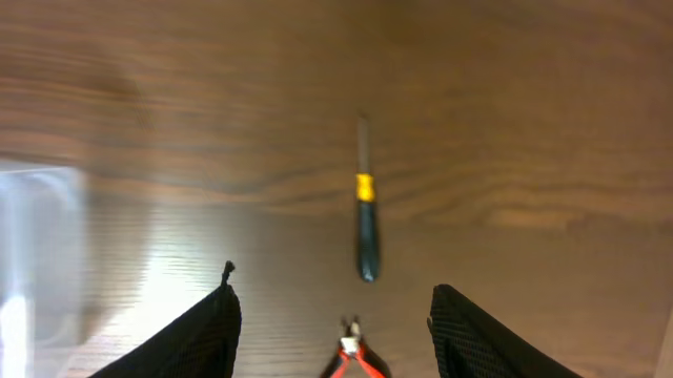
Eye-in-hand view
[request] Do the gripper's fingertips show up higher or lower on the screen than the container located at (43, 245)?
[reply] Lower
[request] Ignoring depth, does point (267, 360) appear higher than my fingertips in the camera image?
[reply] No
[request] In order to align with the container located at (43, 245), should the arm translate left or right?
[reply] left
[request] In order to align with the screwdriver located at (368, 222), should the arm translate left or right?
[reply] right
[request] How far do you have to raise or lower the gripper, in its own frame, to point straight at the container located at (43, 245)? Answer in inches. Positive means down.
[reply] 3.3
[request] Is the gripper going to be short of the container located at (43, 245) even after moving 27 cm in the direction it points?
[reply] No
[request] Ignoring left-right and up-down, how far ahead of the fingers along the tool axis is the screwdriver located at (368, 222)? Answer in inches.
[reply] 7.7
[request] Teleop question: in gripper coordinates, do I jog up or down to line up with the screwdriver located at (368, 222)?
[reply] down
